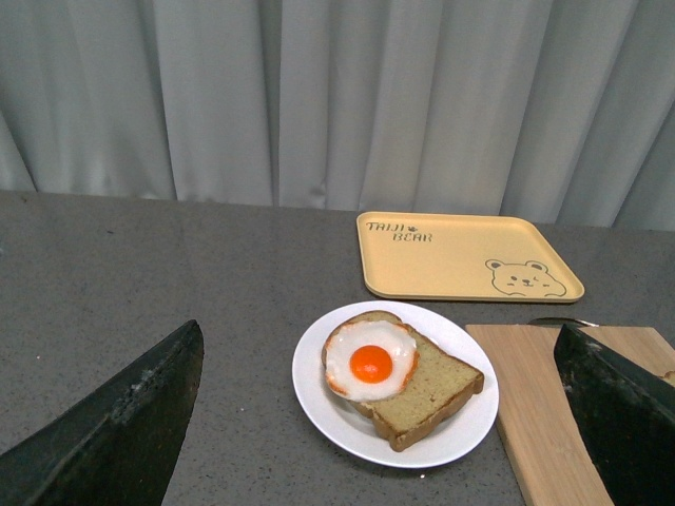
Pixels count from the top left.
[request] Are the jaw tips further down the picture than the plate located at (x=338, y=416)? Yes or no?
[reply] no
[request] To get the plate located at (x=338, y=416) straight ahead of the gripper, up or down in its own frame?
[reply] down
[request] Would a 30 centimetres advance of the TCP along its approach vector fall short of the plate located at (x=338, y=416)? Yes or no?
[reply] no
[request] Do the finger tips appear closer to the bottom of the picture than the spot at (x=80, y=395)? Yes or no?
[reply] no
